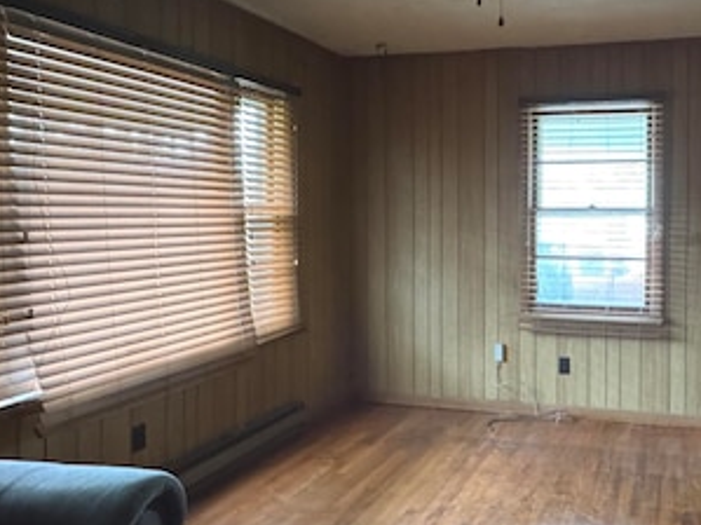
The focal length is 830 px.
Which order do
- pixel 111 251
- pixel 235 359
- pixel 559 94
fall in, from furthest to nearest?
pixel 559 94 > pixel 235 359 > pixel 111 251

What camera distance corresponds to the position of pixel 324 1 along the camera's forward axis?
4535 millimetres

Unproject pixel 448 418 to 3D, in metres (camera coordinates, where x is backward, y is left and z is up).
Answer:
(-5.38, -0.65, -1.02)

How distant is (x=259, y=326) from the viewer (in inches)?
188

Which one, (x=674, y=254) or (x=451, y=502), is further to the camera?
(x=674, y=254)

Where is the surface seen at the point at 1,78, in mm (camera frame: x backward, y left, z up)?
(-3224, 1165, 609)

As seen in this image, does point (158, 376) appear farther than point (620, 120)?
No

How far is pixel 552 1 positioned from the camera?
4321 mm

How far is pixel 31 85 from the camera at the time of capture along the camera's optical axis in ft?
11.0

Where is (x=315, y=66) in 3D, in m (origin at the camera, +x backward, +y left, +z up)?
(-5.50, 0.18, 1.20)

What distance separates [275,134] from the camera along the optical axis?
5.04 meters

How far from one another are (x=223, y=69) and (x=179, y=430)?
180 cm

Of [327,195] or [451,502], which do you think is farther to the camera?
[327,195]

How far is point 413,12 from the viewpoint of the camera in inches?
185

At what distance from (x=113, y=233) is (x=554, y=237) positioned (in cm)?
280

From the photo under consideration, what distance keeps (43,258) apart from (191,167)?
1057 millimetres

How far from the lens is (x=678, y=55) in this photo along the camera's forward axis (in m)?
4.99

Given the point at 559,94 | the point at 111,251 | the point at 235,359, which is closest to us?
the point at 111,251

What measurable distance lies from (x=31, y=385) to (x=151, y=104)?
1375mm

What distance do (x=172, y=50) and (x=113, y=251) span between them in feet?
3.26

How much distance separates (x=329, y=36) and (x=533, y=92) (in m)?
1.30

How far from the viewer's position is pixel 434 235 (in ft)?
18.7

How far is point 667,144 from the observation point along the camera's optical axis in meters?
4.99
